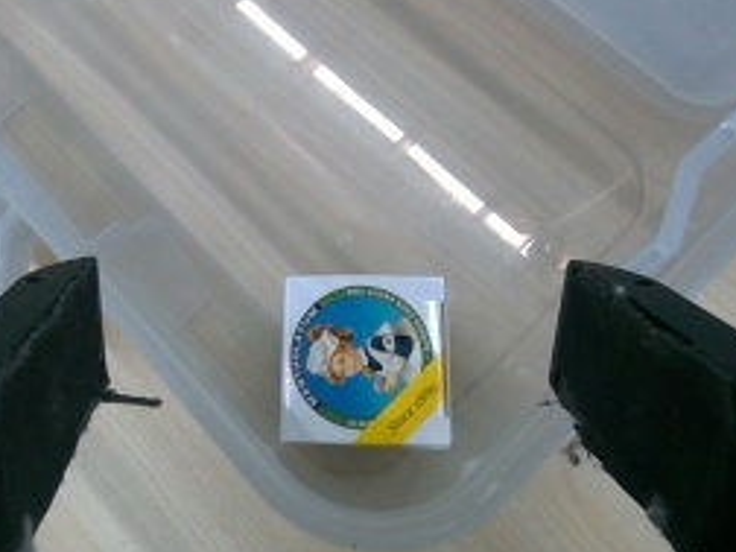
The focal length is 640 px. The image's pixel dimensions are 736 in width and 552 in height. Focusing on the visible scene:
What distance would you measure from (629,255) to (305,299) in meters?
0.144

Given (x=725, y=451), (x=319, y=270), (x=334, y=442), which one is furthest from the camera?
(x=319, y=270)

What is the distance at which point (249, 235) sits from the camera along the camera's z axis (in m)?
0.248

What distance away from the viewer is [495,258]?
0.254 metres

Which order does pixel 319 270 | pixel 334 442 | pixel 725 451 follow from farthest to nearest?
pixel 319 270
pixel 334 442
pixel 725 451

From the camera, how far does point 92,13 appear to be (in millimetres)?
268

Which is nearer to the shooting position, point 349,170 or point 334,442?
point 334,442

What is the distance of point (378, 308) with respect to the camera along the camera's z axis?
176mm

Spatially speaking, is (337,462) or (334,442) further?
(337,462)

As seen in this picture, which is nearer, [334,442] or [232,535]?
[334,442]

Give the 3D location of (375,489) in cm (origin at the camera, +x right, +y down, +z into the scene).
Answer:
(0.2, 7.5, 22.9)

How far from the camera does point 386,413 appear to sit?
0.169 meters

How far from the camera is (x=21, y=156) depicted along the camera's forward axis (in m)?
0.249

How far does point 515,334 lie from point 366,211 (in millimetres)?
73

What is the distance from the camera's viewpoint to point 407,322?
176mm

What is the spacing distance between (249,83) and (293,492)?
7.32 inches

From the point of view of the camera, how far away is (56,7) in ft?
0.876

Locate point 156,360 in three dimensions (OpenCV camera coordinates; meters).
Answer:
(-0.048, 0.019, 0.140)

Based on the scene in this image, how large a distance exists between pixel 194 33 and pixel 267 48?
0.034m

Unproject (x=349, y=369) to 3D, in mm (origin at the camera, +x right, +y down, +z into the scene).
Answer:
(-6, 25, 171)

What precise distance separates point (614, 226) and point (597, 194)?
0.047 feet

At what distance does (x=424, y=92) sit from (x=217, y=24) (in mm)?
95

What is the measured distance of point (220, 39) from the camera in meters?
0.269
